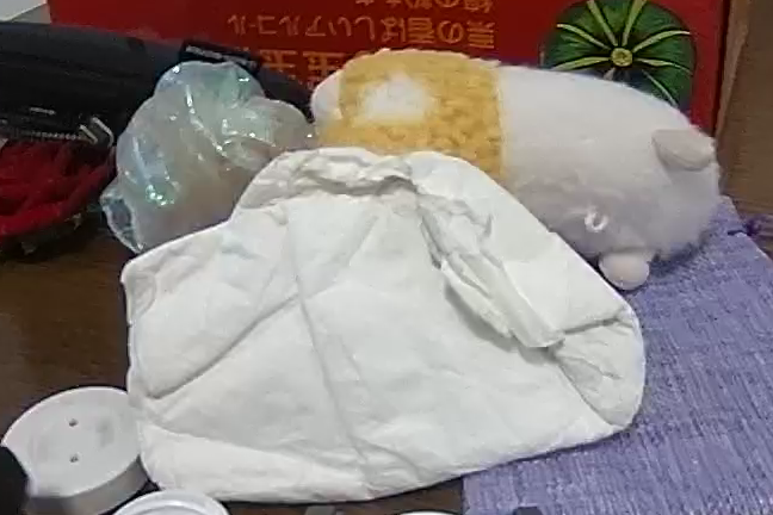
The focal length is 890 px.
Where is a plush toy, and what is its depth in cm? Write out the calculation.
Location: (604, 162)
Endpoints: (357, 57), (707, 226)
Apparent size = √((707 − 357)² + (226 − 57)²) = 389 px
True size ≈ 11.3 cm
Distance from the camera = focal length × true size ÷ apparent size = 890 × 11.3 ÷ 389 = 25.9 cm
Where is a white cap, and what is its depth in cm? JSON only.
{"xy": [74, 441], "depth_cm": 20.4}
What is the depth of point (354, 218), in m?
0.20
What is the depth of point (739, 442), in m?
0.20
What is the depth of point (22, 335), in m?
0.26
